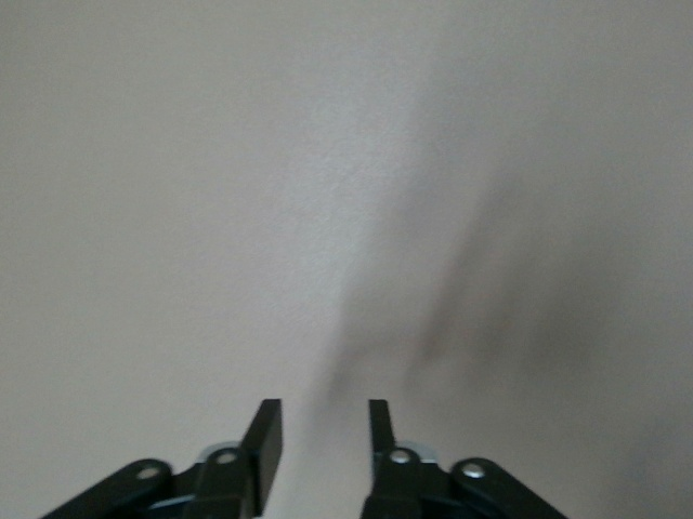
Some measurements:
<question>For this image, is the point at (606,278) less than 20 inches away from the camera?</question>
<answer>yes</answer>
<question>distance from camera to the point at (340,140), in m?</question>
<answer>Around 0.206 metres.</answer>
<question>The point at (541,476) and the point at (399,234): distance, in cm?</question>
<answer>Straight line: 14.0 centimetres.</answer>
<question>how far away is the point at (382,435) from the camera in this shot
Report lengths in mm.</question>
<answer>Approximately 132 millimetres.</answer>
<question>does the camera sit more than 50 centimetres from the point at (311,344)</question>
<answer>no</answer>
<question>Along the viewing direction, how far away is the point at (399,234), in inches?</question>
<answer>Somewhere near 8.1 inches.</answer>
